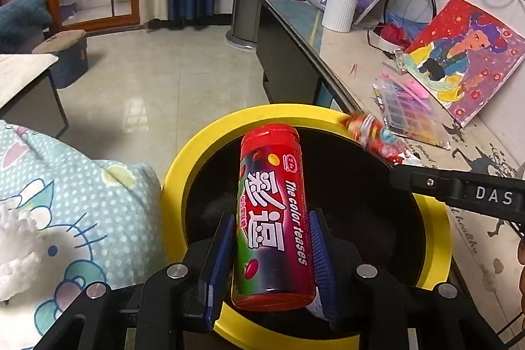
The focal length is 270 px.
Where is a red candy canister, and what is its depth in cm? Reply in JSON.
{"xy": [272, 276], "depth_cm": 8.9}
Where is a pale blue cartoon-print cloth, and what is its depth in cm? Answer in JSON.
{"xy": [95, 214], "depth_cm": 13.2}
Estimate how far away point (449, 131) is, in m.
0.487
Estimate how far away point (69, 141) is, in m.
0.876
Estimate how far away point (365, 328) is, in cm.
5.9
